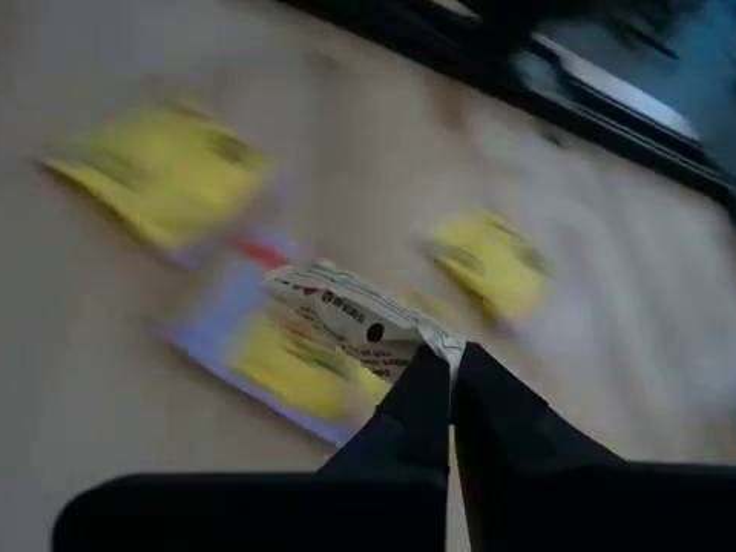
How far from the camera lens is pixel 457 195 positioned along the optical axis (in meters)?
0.34

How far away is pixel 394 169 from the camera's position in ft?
1.05

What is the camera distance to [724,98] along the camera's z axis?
3757 mm

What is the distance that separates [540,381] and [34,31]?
1.038 feet

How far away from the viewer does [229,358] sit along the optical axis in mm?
193

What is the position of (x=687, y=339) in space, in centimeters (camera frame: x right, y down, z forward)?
(25.1, 5.0, 37.8)

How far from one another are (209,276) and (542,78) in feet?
1.27

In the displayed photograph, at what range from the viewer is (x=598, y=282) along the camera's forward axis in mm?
361

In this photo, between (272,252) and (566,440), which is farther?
(272,252)

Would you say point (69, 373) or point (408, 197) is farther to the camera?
point (408, 197)

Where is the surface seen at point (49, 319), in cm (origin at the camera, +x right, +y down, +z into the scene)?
(-11.3, 1.6, 18.1)

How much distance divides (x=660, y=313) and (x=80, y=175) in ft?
1.29

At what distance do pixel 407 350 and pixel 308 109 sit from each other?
0.24m

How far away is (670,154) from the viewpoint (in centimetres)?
54.6

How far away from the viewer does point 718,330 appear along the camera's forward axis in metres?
0.41

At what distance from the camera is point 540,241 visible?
1.162 feet

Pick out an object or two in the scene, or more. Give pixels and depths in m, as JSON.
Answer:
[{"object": "pale stick-shaped candy", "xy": [347, 313], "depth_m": 0.124}]
